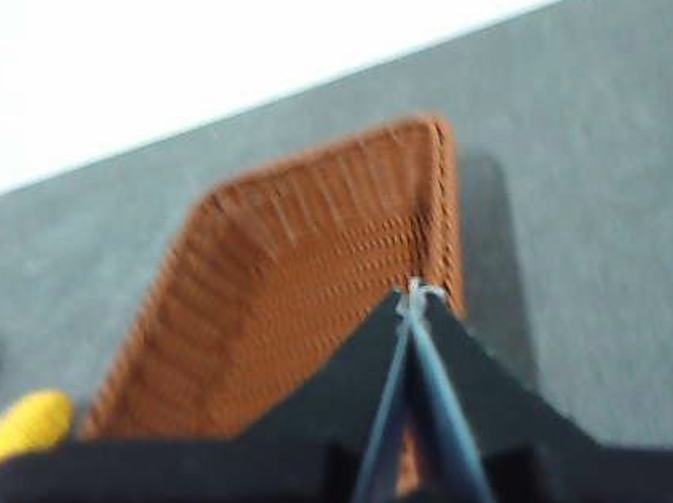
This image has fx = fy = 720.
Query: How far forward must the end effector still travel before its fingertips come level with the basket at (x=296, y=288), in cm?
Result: approx. 30.5 centimeters
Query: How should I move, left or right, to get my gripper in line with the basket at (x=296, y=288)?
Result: left
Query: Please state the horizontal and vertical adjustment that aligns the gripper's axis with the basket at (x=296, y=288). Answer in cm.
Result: left: 8.1 centimeters, down: 17.9 centimeters
